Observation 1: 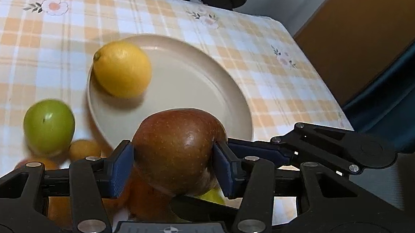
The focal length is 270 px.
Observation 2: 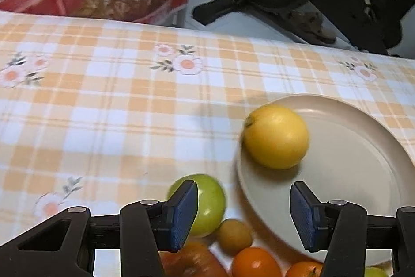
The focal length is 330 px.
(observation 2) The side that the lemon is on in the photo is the right.
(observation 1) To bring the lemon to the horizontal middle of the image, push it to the right.
